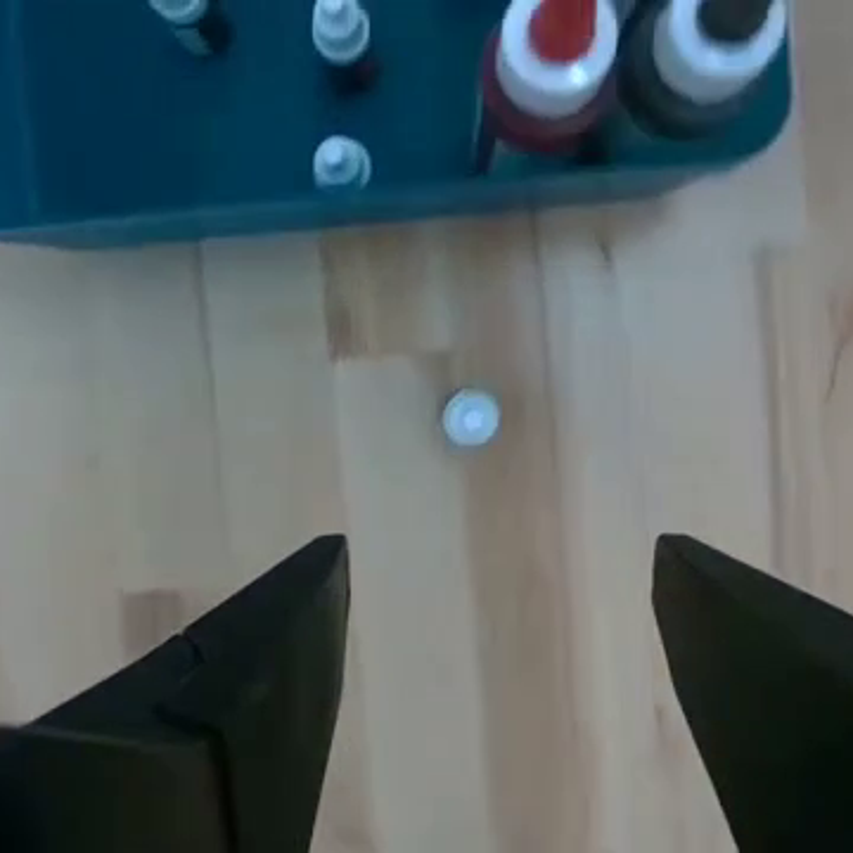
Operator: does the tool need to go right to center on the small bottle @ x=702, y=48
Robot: yes
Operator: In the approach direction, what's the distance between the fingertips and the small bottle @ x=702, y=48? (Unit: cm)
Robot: 10.3
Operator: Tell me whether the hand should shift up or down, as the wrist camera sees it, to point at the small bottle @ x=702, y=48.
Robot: up
